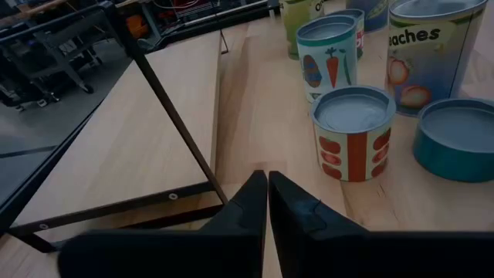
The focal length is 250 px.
end effector to the teal tuna can @ [453, 143] axial:
8.2 cm.
sideways move to the teal tuna can @ [453, 143]:
14.7 cm to the right.
